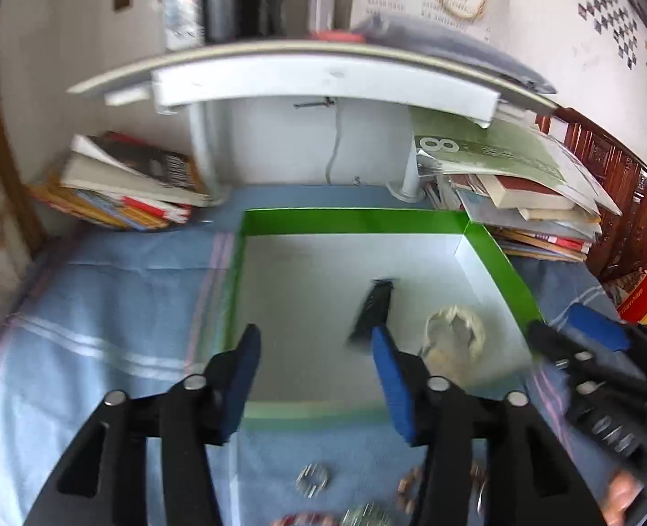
Tell me if the spot at pixel (309, 452) is nearer to the camera than 90 mm.
Answer:
no
How far off is the spot at pixel (507, 138) from whoever took this picture? [millimeters]
Answer:
278 mm
For this image, determine the depth of the spot at pixel (83, 194). [millimeters]
Answer:
294 mm
Could you work out the distance between the spot at pixel (79, 209) and the spot at pixel (309, 452)? [millimeters]
Answer:
457 mm
